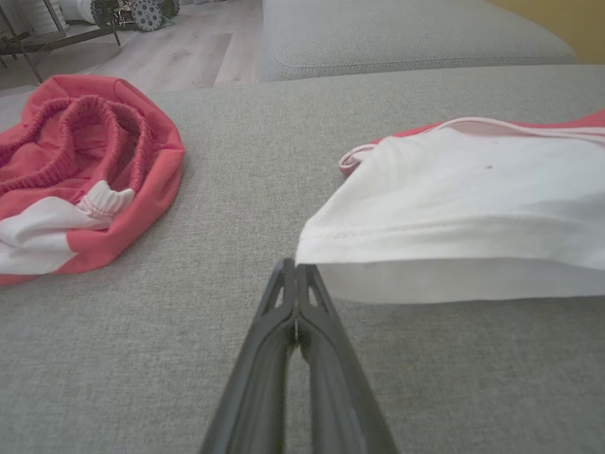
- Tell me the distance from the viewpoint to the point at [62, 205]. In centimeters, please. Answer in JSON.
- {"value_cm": 15}
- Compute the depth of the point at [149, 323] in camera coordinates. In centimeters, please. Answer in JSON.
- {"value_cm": 13}
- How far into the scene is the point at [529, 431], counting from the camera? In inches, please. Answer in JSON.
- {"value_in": 4}
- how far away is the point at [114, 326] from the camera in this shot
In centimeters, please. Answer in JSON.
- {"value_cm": 13}
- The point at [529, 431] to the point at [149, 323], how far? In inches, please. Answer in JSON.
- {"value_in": 6}
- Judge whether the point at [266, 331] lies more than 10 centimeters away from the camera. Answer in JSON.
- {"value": false}
